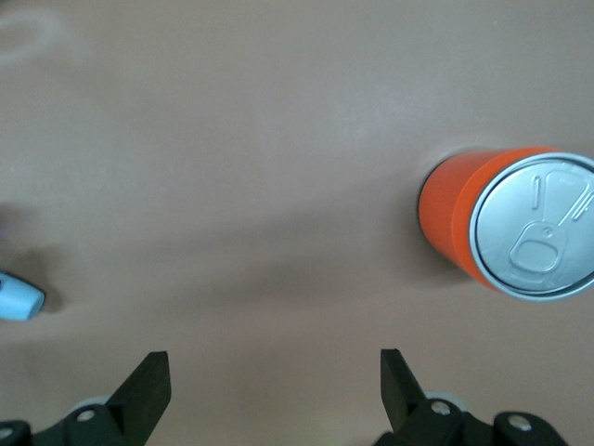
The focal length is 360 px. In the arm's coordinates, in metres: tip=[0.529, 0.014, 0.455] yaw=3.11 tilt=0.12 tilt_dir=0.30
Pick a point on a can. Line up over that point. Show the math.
Can: at (521, 223)
Spot straight below the gripper: (322, 217)
Offset right in the image ≈ 0.227 m
Offset up in the image ≈ 0.022 m
Image right, in the arm's axes = (cos(yaw), sin(yaw)) = (cos(3.11), sin(3.11)) = (-1.000, 0.032)
Image up, in the arm's axes = (-sin(yaw), cos(yaw)) = (-0.032, -1.000)
Move = offset right × image right + offset up × image up = 0.227 × (-1.000, 0.032) + 0.022 × (-0.032, -1.000) = (-0.228, -0.015) m
Target = tip + move = (0.529, 0.014) + (-0.228, -0.015) = (0.301, -0.001) m
Distance to move = √((-0.228)² + (-0.015)²) = 0.228 m
Lined up before moving (within 0.02 m)? 0.228 ≥ 0.02, so no
